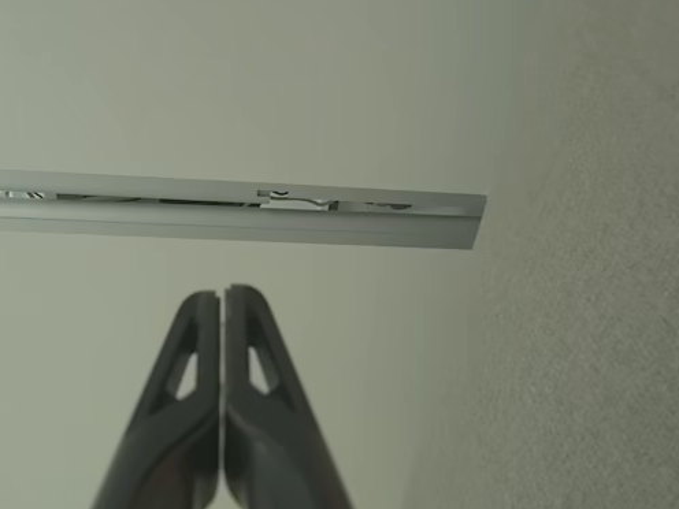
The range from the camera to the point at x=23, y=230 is 72.7 centimetres.
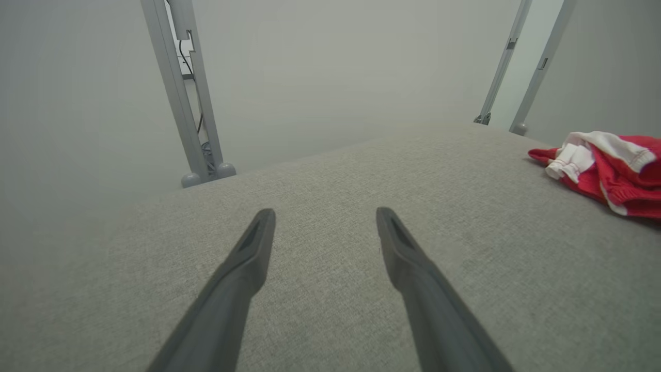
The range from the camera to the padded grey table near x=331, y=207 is 24.8 centimetres.
